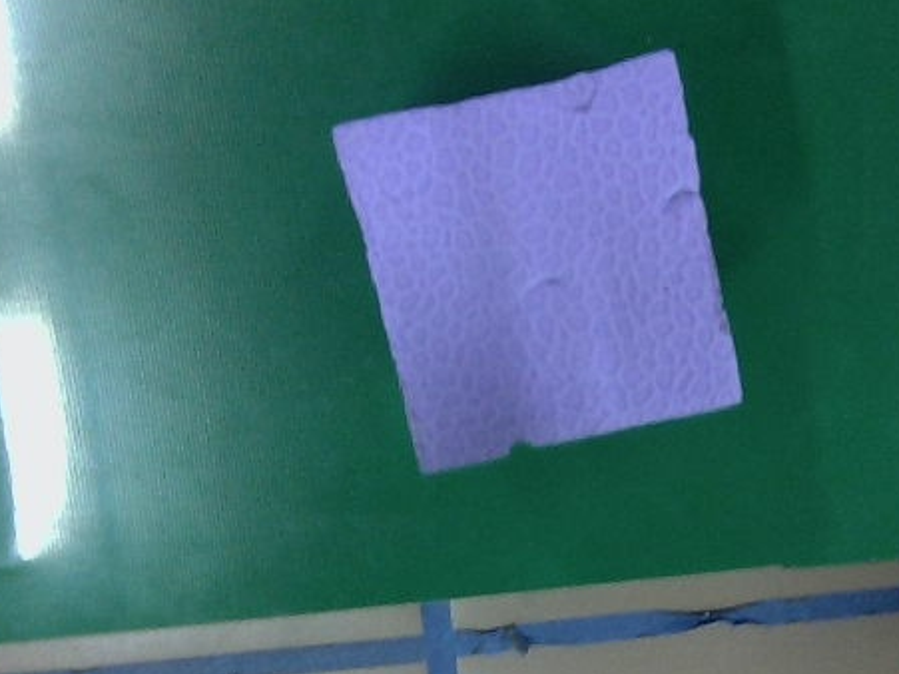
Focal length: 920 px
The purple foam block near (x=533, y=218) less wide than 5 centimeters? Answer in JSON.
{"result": false}

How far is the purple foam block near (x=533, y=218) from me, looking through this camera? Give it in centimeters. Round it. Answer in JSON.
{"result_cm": 18}

